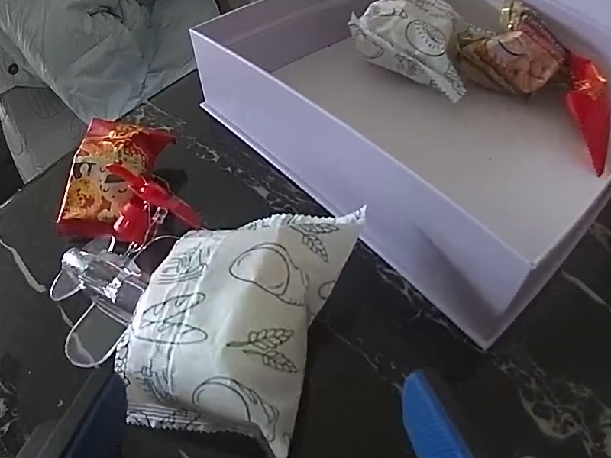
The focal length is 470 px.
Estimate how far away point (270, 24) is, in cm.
28.0
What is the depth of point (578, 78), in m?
0.235
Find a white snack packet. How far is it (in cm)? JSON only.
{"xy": [211, 353], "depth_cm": 14.3}
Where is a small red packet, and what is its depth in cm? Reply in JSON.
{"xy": [96, 195], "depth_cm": 23.4}
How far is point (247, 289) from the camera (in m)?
0.154
